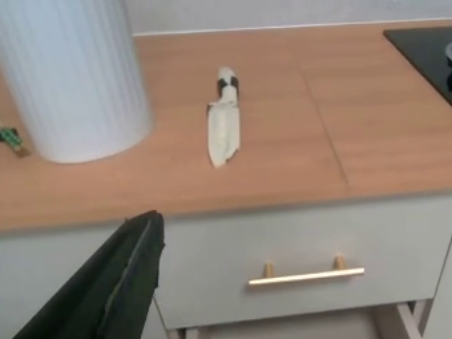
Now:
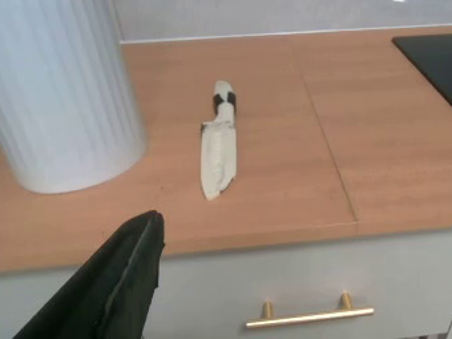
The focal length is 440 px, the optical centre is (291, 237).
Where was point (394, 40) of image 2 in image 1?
[384, 33]
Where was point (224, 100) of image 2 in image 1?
[227, 83]
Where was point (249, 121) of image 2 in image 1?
[250, 102]
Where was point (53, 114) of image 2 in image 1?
[77, 89]
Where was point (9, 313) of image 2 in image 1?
[35, 270]
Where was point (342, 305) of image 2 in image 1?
[336, 266]
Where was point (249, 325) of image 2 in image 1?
[251, 282]
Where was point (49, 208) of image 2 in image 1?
[72, 174]
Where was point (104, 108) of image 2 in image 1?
[121, 85]
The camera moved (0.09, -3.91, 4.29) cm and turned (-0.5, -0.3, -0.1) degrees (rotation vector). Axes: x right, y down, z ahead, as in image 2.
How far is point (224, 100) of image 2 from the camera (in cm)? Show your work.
In image 1: (227, 83)
Lens distortion: small
Corrected for the turn = (227, 83) rotated by (0.5, 0.3, 0.1) degrees = (229, 79)
Shift in y = 79 - 100 = -21 px
Pixels from centre = 79 - 237 = -158 px
Depth = (focal length · move down - pixels from centre · move ahead) / shift = (440 · (-3.91) - (-158) · 4.29) / (-21) = (-1720.4 - (-677.82)) / (-21) = -1042.58 / (-21) = 49.6 cm
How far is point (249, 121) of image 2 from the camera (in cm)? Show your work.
In image 1: (250, 102)
Lens distortion: small
Corrected for the turn = (250, 102) rotated by (0.5, 0.3, 0.1) degrees = (252, 98)
Shift in y = 98 - 121 = -23 px
Pixels from centre = 98 - 237 = -139 px
Depth = (focal length · move down - pixels from centre · move ahead) / shift = (440 · (-3.91) - (-139) · 4.29) / (-23) = (-1720.4 - (-596.31)) / (-23) = -1124.09 / (-23) = 48.9 cm
